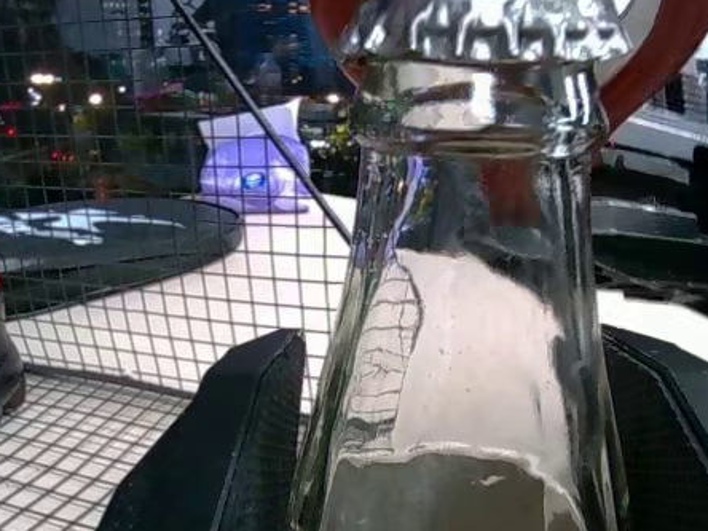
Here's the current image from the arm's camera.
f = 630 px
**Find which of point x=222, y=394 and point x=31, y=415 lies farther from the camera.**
point x=31, y=415

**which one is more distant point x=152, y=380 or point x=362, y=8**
point x=152, y=380

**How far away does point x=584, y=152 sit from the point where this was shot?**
7.7 centimeters

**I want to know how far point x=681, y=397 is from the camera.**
7.3 centimeters

